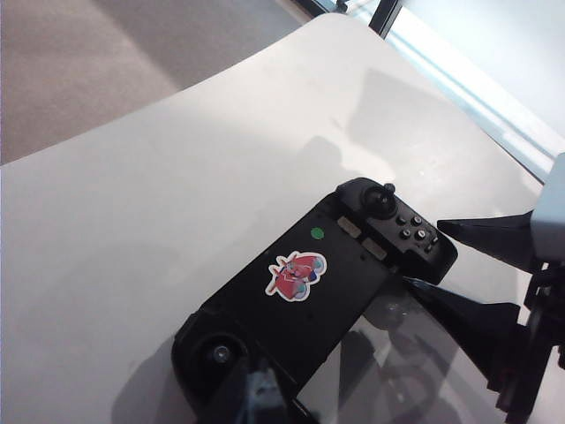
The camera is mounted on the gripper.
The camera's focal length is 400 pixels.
1. What is the depth value of the point at 182,281?
1. 28.8 cm
2. 50.0 cm
1
2. What is the depth value of the point at 60,66?
1. 247.8 cm
2. 120.9 cm
3. 59.0 cm
2
3. What is the depth value of the point at 161,34?
1. 74.8 cm
2. 258.7 cm
3. 40.2 cm
4. 139.1 cm
4
4. What is the depth value of the point at 264,20?
1. 260.4 cm
2. 158.4 cm
3. 427.9 cm
2
